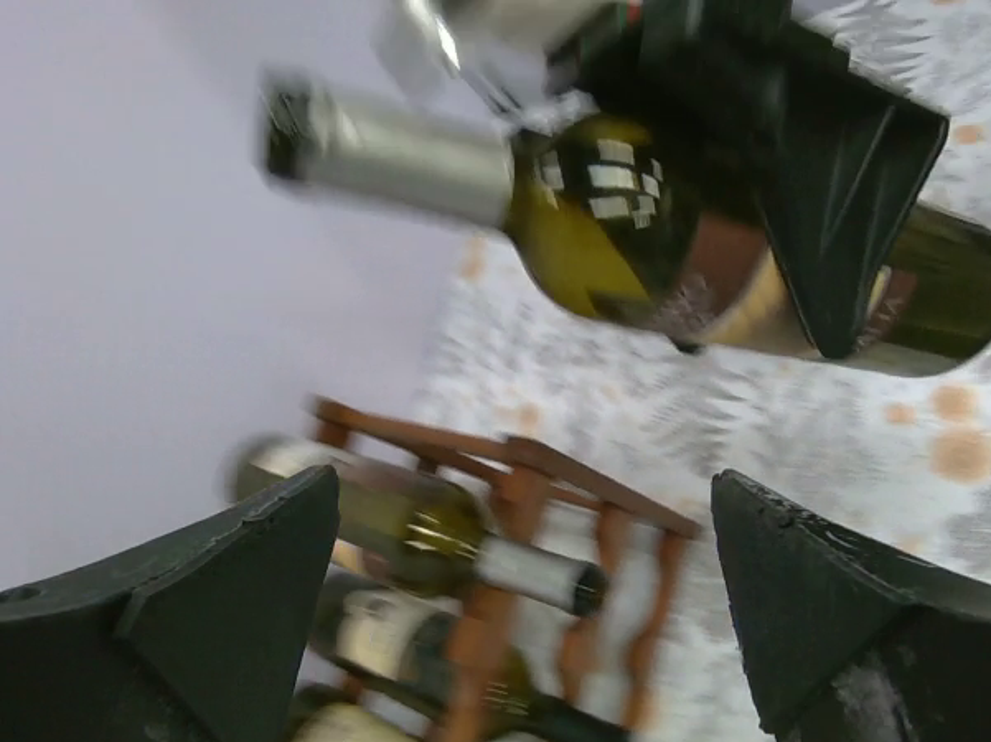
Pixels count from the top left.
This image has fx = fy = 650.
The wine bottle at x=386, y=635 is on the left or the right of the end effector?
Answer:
Left, as far as I can tell.
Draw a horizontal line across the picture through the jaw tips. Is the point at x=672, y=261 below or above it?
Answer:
The point at x=672, y=261 appears above the jaw tips in the picture.
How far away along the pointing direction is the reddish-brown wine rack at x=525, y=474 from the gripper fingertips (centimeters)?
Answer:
The reddish-brown wine rack at x=525, y=474: 13.0 cm.
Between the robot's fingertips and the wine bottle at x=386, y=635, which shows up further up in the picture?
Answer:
The robot's fingertips are further up in the picture.
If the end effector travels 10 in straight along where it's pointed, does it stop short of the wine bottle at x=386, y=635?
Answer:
no
